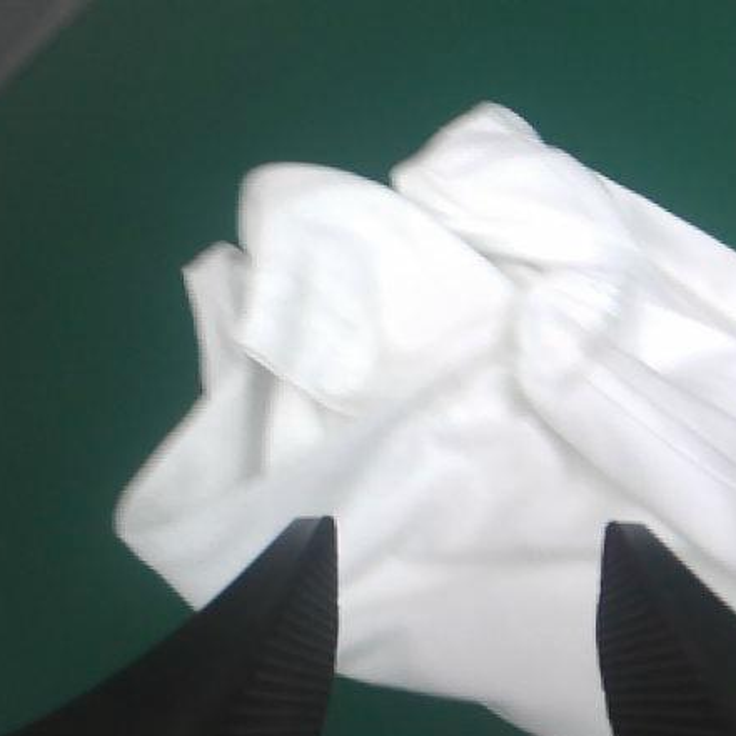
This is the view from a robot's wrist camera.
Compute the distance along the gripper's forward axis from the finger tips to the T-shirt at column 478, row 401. Around 0.158 m forward.
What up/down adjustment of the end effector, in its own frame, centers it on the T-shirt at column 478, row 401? It's 0.040 m down in the gripper's frame.
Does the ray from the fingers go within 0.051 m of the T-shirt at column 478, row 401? Yes.
